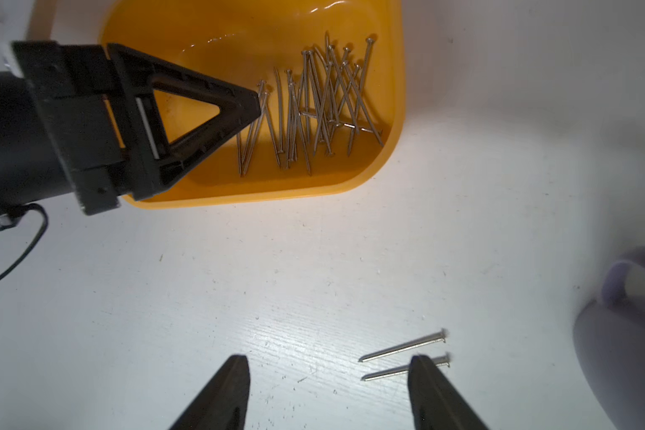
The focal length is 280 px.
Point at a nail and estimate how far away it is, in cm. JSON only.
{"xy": [440, 336], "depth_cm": 22.4}
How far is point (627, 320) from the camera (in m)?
0.161
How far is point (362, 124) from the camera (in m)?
0.234
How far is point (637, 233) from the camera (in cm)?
18.6
